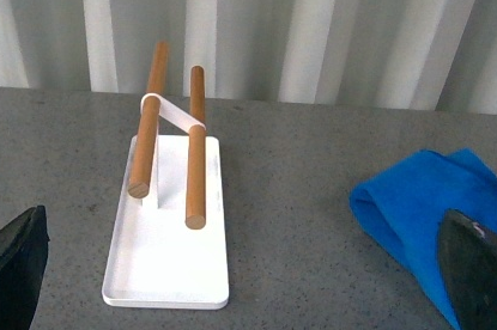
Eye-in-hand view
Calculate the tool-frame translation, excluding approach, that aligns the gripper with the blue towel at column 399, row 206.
right by 161 mm; down by 184 mm
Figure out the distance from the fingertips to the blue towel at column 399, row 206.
roughly 336 mm
